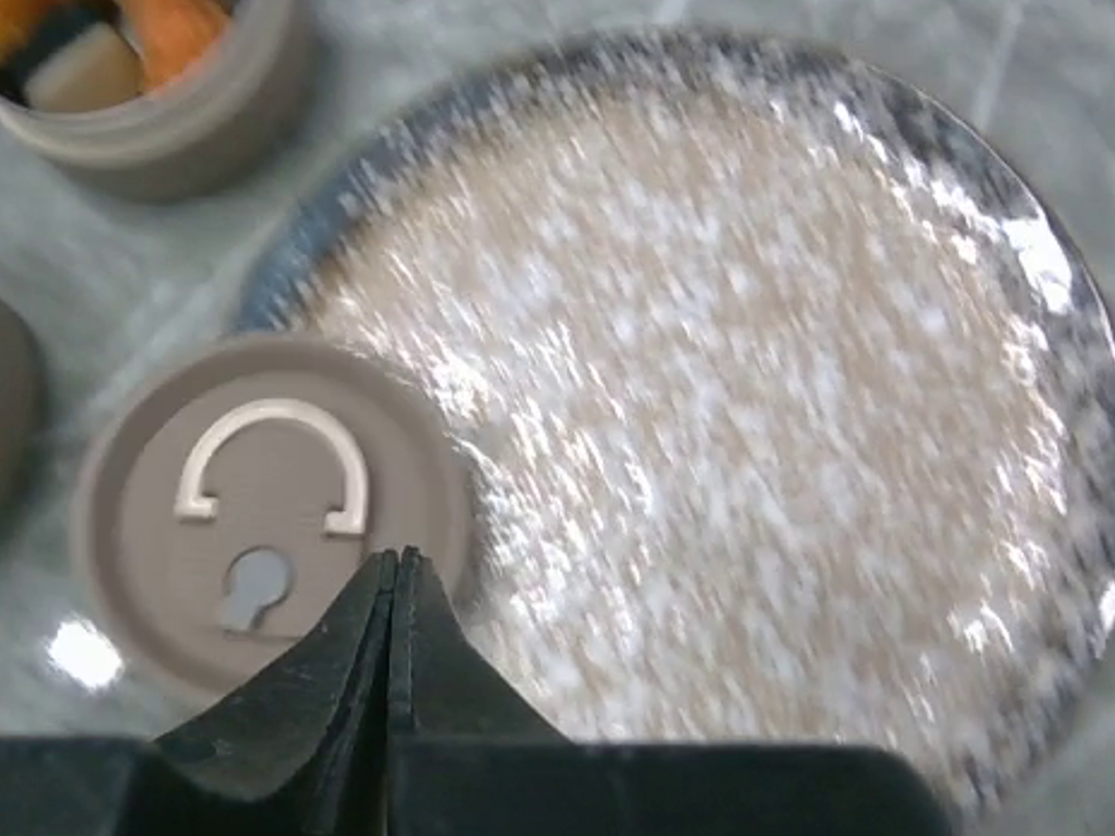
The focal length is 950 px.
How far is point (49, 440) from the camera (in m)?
0.34
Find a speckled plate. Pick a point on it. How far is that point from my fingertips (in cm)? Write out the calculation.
Where the fingertips would meet: at (397, 578), depth ~ 14.9 cm
Speckled plate: at (762, 351), depth ~ 29.4 cm
Forward = object depth - fingertip depth = 29.4 - 14.9 = 14.5 cm
Right of the fingertips ~ 10.9 cm
Down from the fingertips ~ -5.3 cm
Straight-line distance = sqrt(forward**2 + right**2 + down**2) = sqrt(14.5**2 + 10.9**2 + (-5.3)**2) = 18.9 cm
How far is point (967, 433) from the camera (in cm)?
27.8
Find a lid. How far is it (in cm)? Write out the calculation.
Position in the image: (272, 464)
Edges: (89, 582), (439, 418)
Apparent span = sqrt((439 - 89)**2 + (582 - 418)**2) = 387 px
Real span ~ 11.3 cm
Depth = focal length * real span / apparent span = 950 * 11.3 / 387 = 27.7 cm
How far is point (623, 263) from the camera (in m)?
0.31
